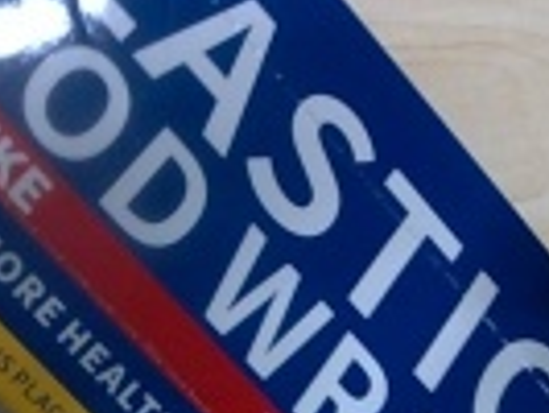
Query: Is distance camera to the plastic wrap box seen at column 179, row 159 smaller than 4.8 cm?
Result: no
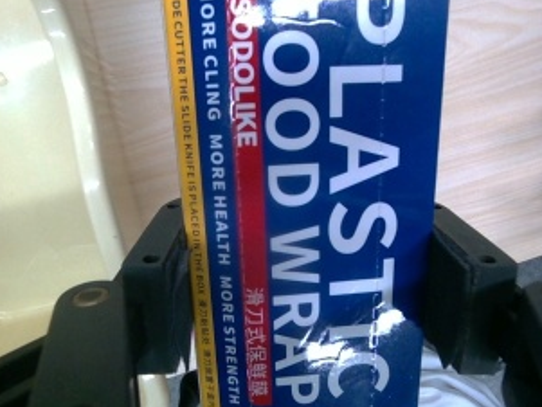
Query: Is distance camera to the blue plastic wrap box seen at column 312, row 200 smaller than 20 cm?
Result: yes
